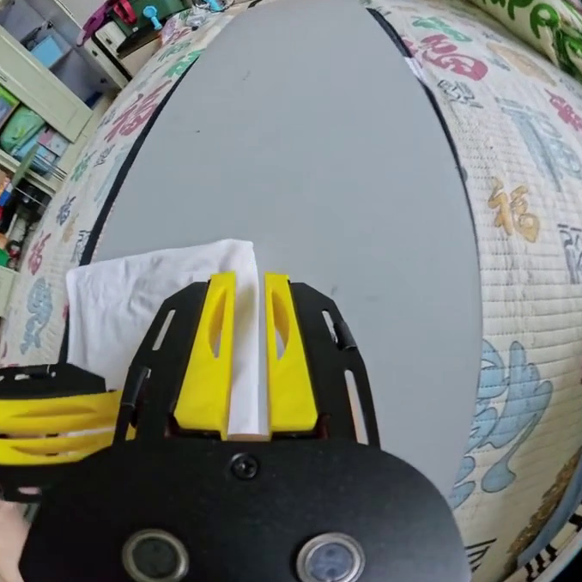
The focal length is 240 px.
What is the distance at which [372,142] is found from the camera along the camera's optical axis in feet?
1.078

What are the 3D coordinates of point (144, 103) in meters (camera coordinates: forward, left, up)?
(0.646, 0.535, 0.738)

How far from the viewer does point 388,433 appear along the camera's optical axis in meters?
0.225

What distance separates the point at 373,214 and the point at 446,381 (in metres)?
0.215

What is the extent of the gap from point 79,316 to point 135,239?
0.645 ft

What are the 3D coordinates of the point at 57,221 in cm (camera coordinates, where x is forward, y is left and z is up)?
(57.5, 82.6, 24.8)

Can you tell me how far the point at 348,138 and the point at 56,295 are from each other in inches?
30.98

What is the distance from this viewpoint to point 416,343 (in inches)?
9.71

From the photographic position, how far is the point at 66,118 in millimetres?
1676

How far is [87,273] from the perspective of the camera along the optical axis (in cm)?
36.3

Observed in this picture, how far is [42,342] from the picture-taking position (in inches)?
16.64

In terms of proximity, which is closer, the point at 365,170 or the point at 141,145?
the point at 365,170

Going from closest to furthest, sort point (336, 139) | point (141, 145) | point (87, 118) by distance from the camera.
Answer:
point (336, 139) < point (141, 145) < point (87, 118)

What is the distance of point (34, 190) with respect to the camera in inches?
62.21

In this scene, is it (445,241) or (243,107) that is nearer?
(445,241)

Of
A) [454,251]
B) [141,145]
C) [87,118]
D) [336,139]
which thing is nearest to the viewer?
[454,251]

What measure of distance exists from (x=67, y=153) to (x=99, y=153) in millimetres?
2740

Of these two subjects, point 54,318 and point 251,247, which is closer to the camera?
point 251,247

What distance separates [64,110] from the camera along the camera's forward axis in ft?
5.269

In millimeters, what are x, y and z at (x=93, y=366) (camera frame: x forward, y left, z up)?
(323, 343, -141)

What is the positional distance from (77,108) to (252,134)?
3.706 m

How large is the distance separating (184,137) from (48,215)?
2.551 feet

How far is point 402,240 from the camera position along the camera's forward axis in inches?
11.06
